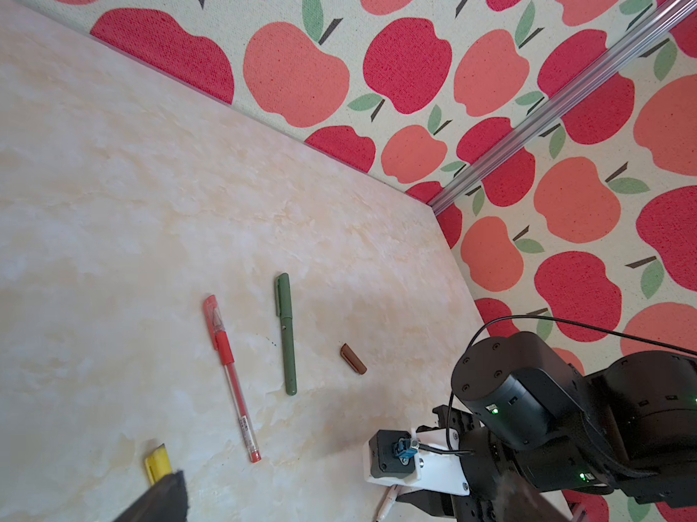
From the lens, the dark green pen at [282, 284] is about 40 cm away.
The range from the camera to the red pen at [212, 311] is 33 cm.
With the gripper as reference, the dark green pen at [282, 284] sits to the left.
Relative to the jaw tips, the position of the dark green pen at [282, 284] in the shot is higher.
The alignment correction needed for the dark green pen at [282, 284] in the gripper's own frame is 7 cm to the left and 8 cm down.
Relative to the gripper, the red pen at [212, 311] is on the left.
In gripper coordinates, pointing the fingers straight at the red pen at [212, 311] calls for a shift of 12 cm to the left and 7 cm down.
